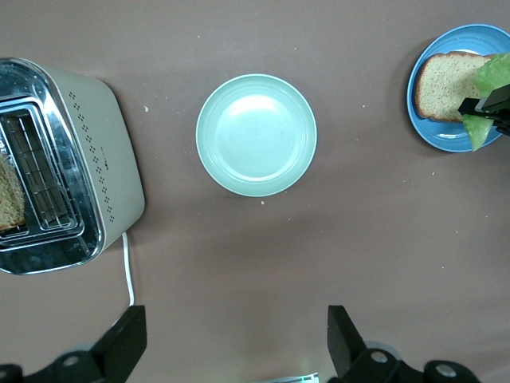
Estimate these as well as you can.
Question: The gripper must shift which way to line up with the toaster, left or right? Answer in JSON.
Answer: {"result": "left"}

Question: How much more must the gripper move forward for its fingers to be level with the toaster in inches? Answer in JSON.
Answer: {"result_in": 7.5}

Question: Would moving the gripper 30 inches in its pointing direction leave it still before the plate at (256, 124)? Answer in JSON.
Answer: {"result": false}

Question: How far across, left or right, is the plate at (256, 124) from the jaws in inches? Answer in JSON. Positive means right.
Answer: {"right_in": 0.3}

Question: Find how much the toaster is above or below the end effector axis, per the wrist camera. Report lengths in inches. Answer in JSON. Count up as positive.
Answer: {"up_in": 3.9}

